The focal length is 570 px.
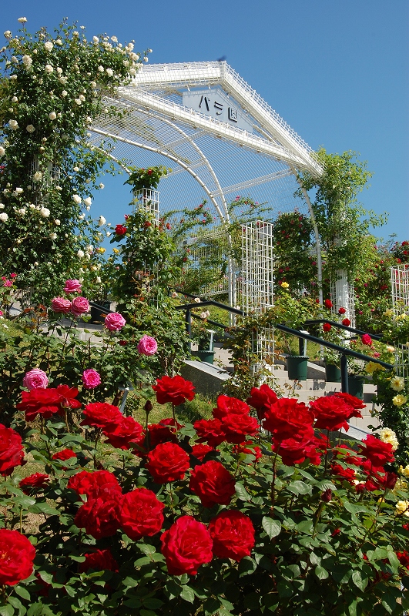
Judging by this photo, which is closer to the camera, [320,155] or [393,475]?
[393,475]

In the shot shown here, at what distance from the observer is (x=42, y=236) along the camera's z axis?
6707mm

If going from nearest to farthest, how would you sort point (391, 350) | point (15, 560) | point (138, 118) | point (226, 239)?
point (15, 560), point (391, 350), point (138, 118), point (226, 239)

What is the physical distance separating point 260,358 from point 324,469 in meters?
3.96

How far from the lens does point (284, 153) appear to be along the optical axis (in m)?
12.6

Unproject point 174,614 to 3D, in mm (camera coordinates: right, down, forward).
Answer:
(-80, 818, 1518)

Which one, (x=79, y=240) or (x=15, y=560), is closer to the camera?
(x=15, y=560)

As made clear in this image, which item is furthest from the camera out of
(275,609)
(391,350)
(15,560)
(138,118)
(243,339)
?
(138,118)

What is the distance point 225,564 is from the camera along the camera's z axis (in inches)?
67.0

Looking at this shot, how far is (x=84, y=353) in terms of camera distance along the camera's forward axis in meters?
3.88

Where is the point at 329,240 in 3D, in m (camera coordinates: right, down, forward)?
(2.83, -1.53, 12.92)

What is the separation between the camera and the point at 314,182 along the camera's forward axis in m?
13.1

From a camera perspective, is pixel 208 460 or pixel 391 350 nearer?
pixel 208 460

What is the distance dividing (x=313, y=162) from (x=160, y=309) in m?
8.54

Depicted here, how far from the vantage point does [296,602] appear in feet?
5.70

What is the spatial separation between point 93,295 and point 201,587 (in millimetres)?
5902

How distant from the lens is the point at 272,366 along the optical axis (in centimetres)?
602

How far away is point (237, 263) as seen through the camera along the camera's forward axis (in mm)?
12633

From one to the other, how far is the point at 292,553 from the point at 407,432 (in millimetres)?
3158

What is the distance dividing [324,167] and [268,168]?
146cm

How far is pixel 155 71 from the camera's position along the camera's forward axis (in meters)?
9.97

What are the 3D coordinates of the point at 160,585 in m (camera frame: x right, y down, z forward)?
(-0.12, 0.74, 1.52)

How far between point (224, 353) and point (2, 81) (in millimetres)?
4714
